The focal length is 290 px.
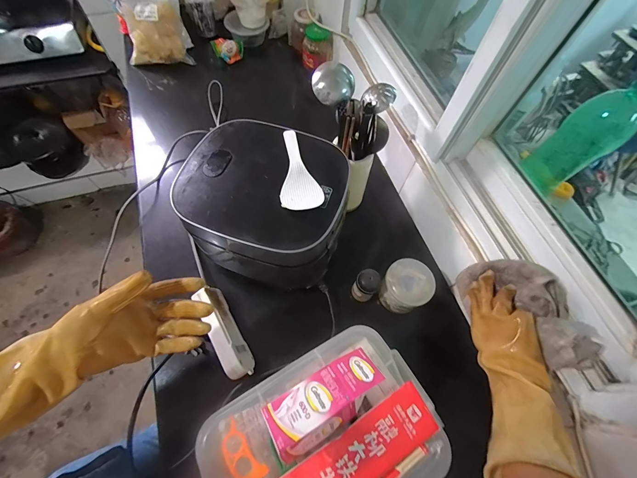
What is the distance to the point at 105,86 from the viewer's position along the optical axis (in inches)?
54.65

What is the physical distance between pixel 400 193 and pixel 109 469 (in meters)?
0.83

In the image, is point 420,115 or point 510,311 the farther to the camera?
point 420,115

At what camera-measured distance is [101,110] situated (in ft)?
4.97

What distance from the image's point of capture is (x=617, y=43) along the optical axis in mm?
1554

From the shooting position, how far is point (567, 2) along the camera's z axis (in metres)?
0.35

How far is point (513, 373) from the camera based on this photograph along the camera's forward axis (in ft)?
1.28

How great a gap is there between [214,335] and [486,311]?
450 mm

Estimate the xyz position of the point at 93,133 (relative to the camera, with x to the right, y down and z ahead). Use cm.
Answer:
(-126.5, -59.2, 163.4)

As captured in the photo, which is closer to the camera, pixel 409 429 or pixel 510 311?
pixel 409 429

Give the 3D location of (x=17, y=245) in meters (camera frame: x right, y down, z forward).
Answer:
(-1.591, 0.033, 1.540)

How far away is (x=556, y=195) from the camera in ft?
2.05

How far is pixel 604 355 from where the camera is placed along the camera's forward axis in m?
0.43

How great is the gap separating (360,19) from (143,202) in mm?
706

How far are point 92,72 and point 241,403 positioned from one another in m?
1.54

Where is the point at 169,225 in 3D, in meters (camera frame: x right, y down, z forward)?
(-0.334, -0.030, 0.653)

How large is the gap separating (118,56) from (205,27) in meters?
0.49

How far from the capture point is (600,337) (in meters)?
0.43

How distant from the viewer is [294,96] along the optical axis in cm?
124.7

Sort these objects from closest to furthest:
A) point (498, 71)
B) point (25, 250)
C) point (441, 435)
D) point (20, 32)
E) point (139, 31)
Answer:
point (441, 435), point (498, 71), point (139, 31), point (20, 32), point (25, 250)

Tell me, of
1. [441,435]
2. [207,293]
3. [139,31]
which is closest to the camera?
[441,435]

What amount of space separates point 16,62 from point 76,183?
2.189 feet

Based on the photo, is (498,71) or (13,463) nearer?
(498,71)
